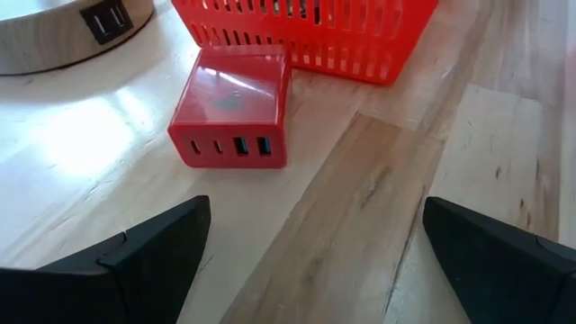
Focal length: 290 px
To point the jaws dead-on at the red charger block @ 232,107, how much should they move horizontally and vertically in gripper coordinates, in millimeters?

Move the gripper 31 mm to the left and 38 mm up.

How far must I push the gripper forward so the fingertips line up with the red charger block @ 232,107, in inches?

0.5 in from the fingertips.

